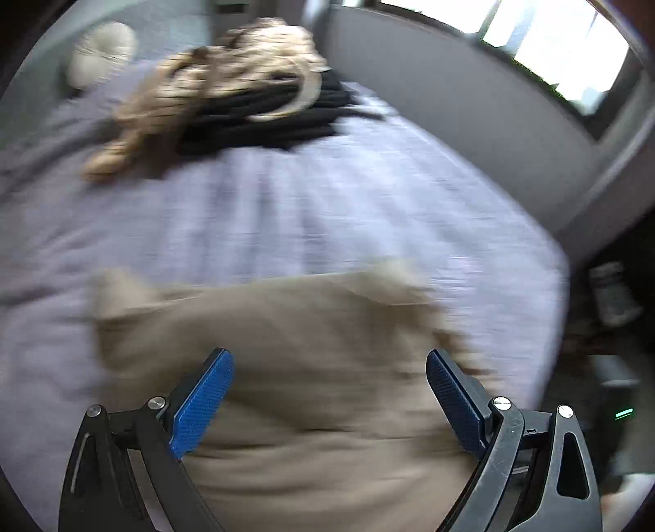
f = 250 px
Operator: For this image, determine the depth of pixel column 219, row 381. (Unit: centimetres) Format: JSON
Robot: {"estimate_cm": 9.5}
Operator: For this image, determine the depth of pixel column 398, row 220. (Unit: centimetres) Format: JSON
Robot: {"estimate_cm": 36.7}
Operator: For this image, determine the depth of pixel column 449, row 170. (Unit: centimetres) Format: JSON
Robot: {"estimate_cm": 49.8}
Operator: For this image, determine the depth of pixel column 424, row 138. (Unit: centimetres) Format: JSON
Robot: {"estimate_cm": 56.3}
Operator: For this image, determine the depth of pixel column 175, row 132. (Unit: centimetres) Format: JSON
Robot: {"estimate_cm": 34.3}
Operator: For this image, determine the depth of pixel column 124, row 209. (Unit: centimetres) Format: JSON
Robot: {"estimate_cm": 28.7}
